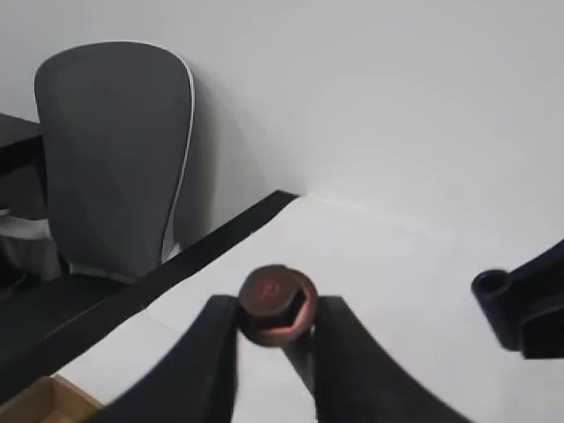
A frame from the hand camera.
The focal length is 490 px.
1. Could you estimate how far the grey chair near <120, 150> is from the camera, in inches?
39.5 inches.
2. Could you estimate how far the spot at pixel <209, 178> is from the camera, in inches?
42.2 inches.
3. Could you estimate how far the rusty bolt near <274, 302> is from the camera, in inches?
4.3 inches.
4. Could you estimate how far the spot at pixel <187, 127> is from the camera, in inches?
35.6 inches.
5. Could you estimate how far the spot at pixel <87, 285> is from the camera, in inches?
48.1 inches.
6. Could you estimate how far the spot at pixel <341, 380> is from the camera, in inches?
3.4 inches.
